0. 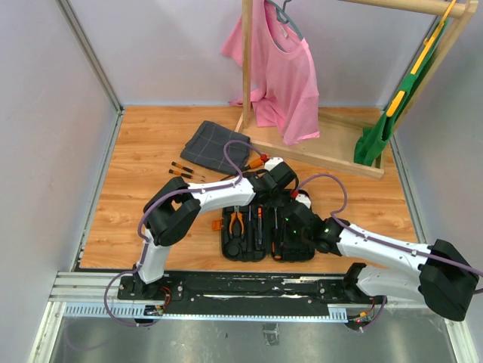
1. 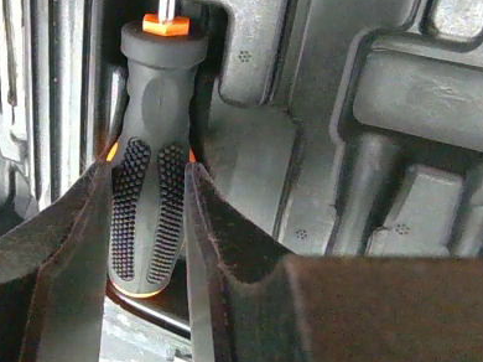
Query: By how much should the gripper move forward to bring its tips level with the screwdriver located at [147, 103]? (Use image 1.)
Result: 0.7 centimeters.
